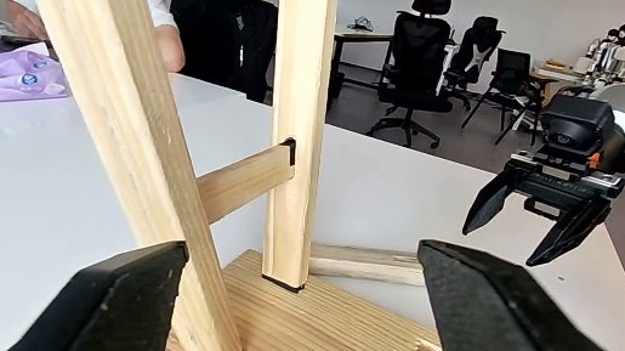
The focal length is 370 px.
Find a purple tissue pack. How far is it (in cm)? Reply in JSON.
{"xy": [20, 74], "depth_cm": 61.4}
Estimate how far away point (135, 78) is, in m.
0.12
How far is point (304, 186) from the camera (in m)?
0.27
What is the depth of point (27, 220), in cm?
36.3
